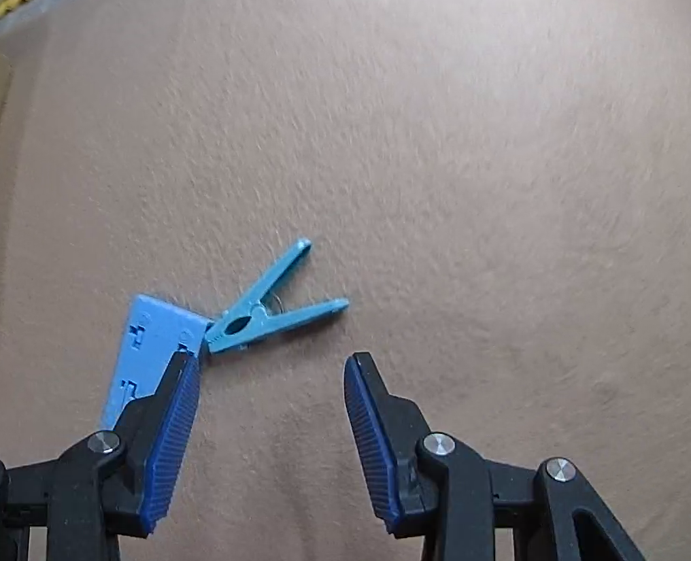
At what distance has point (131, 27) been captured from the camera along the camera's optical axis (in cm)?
20.3

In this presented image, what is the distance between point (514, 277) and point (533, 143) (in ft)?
0.199

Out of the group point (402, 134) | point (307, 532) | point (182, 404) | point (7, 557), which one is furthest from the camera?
point (402, 134)

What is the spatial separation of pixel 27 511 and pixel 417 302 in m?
0.143

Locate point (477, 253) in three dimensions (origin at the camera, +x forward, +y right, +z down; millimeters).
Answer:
(162, 53, -10)

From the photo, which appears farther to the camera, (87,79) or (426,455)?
(87,79)

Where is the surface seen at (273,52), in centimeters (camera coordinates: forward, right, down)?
(18.7, -3.3, -11.5)

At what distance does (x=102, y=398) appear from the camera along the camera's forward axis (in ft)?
0.549

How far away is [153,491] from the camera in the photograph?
6.7 centimetres

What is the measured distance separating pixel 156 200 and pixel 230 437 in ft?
0.371

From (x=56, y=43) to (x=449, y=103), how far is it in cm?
26.9

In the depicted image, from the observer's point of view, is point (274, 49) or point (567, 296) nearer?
point (567, 296)

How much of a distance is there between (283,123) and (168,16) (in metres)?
0.118

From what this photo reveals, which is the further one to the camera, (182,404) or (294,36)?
(294,36)

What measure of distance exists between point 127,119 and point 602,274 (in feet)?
0.798

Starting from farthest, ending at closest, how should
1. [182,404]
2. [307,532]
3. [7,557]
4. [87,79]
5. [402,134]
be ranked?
[87,79]
[402,134]
[307,532]
[182,404]
[7,557]

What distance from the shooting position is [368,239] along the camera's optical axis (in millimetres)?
167

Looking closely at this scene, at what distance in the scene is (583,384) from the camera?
150 millimetres

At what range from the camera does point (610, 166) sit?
16.1 cm

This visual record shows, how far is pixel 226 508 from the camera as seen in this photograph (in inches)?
6.09

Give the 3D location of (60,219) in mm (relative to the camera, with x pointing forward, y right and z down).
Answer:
(185, -151, -32)

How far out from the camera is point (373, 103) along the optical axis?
17.6cm

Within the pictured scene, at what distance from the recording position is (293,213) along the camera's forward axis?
0.564 ft
